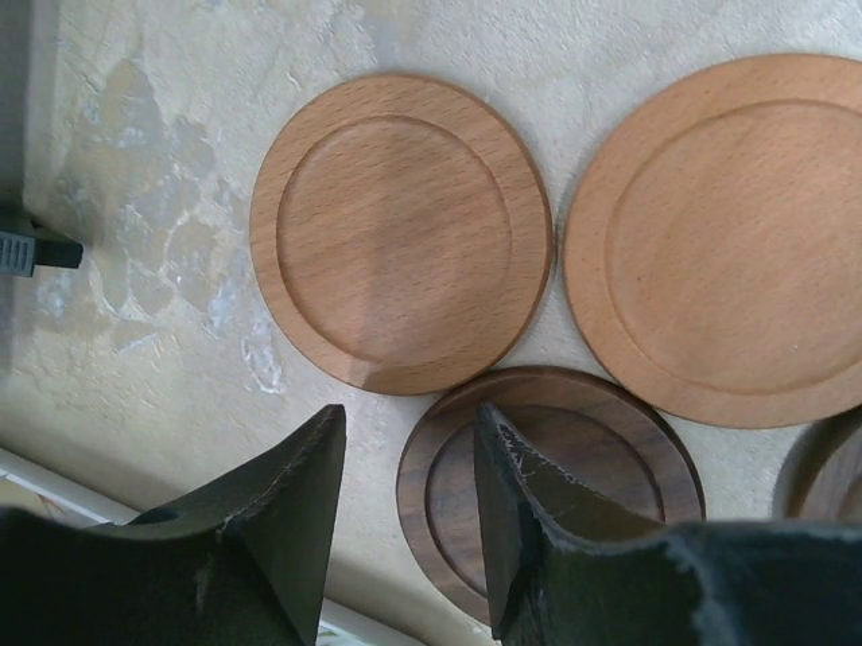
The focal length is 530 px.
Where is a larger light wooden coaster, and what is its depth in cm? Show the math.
Pixel: (402, 218)
Endpoints: (401, 76), (401, 393)
Apparent span = 393 - 76 = 317 px
Actual span ≈ 8.7 cm
Depth = focal length × actual span / apparent span = 530 × 8.7 / 317 = 14.5 cm
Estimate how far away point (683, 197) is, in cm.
12.5
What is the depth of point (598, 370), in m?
0.144
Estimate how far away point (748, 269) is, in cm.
12.5
